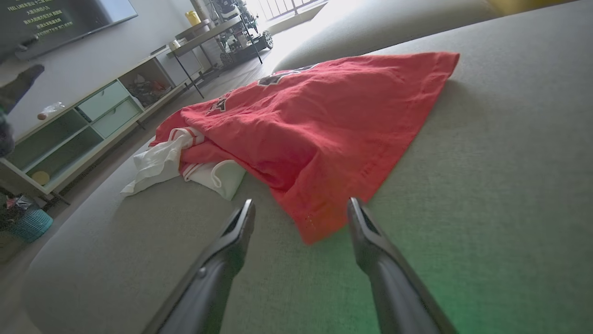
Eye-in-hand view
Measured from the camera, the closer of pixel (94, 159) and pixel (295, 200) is pixel (295, 200).
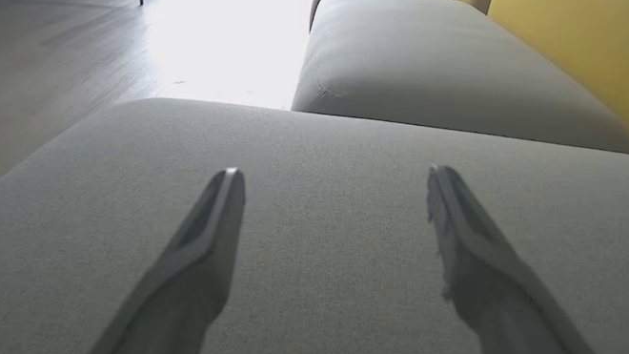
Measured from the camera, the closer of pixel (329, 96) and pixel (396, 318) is pixel (396, 318).
